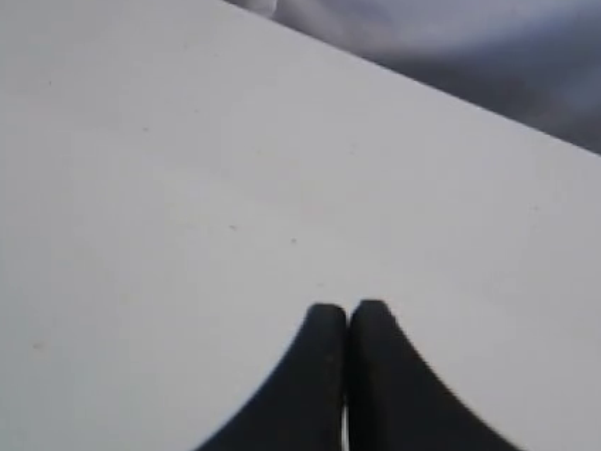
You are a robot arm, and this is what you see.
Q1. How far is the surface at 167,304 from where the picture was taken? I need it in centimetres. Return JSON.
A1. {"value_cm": 42.6}

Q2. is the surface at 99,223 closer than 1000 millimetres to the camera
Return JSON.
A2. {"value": true}

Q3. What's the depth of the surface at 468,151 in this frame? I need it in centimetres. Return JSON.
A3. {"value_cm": 61.9}

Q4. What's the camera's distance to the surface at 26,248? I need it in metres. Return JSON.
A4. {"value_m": 0.433}

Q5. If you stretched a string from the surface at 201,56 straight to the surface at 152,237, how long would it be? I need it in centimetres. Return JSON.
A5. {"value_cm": 23.4}

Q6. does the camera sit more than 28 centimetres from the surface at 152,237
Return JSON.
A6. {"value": true}

